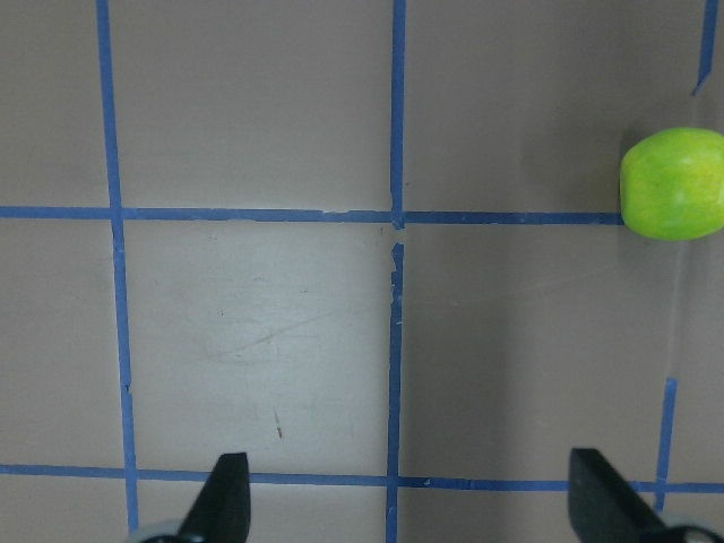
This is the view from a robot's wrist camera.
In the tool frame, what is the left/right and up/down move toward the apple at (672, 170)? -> right by 20.2 centimetres, up by 10.6 centimetres
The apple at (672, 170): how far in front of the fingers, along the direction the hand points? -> 22.4 centimetres
